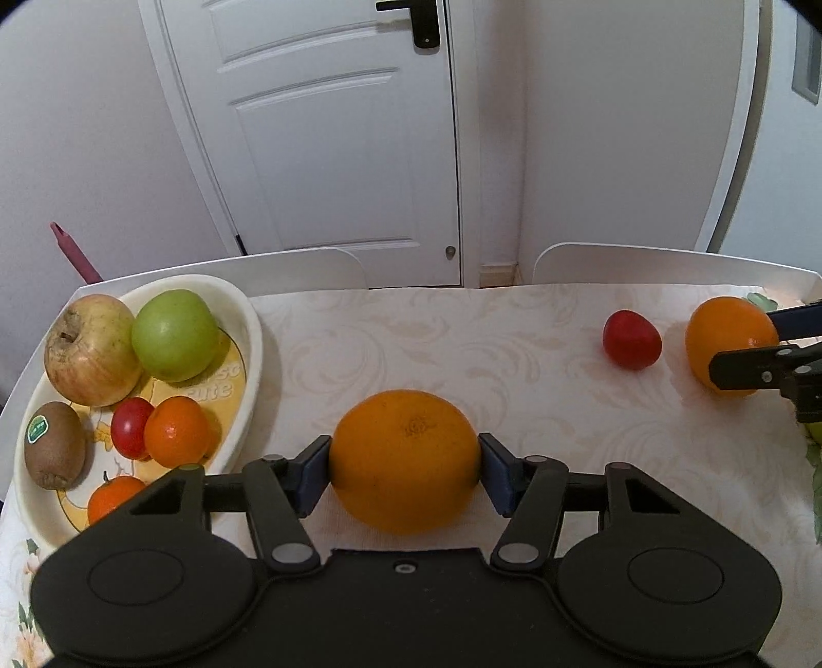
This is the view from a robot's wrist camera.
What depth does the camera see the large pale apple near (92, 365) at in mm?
161
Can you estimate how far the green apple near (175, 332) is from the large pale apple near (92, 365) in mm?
58
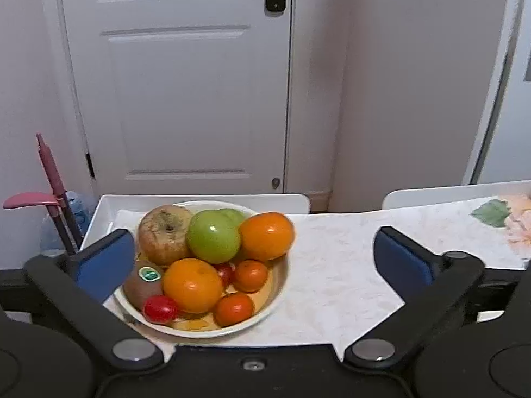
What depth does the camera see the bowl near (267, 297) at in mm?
405
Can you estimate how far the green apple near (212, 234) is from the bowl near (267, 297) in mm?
93
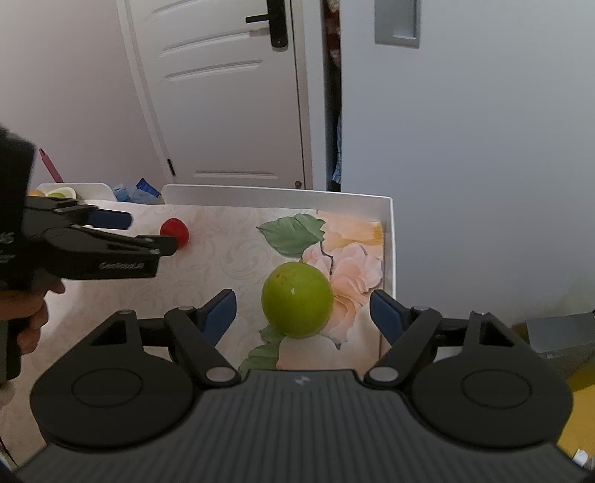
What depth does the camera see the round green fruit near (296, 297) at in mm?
178
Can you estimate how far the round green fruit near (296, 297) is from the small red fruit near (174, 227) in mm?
167
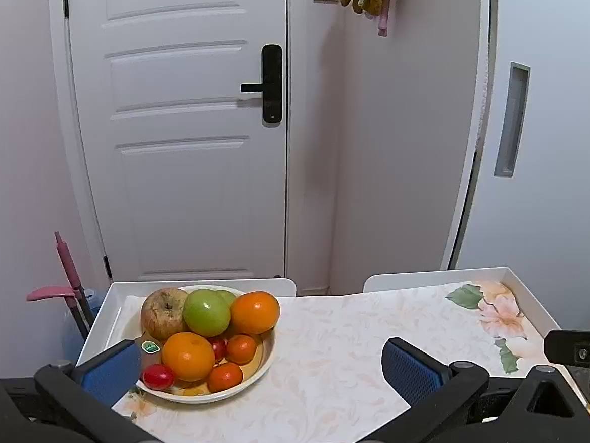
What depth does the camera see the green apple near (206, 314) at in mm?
407
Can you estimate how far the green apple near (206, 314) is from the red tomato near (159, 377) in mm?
89
